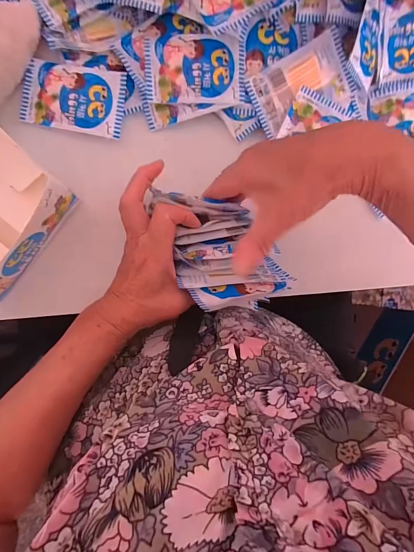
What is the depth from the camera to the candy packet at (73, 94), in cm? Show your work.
Edge pixels: (21, 91), (124, 107)
True size across the view ≈ 10.6 cm
Size in pixels = sqrt((124 - 21)^2 + (107 - 91)^2) = 104 px
Focal length ≈ 300 px
Depth = focal length * true size / size in pixels = 300 * 10.6 / 104 = 30.6 cm
